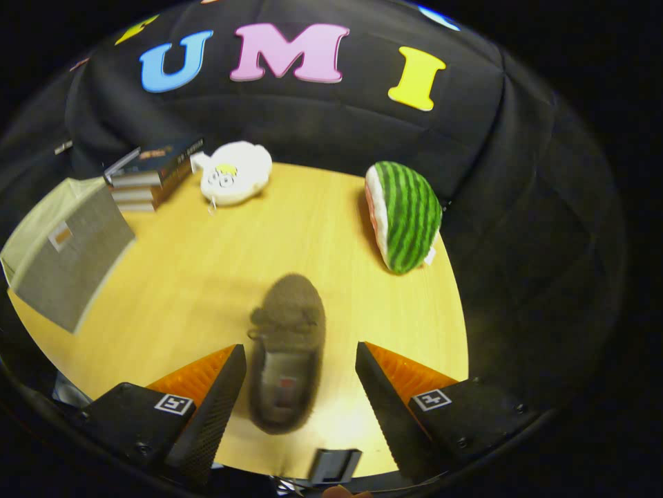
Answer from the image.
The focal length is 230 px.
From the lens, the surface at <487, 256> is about 726 mm away.
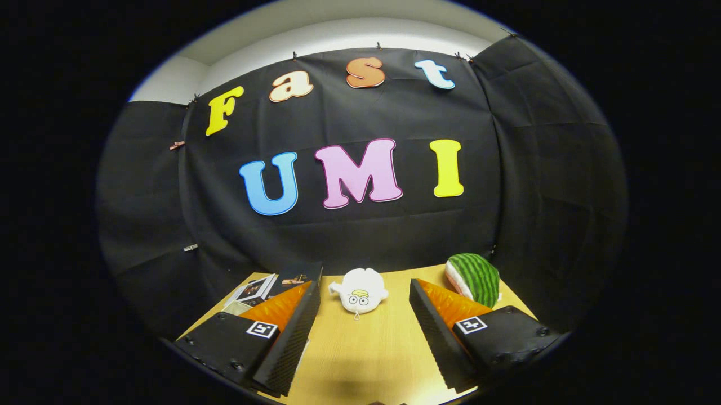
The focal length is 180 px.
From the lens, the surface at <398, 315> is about 480 mm away.
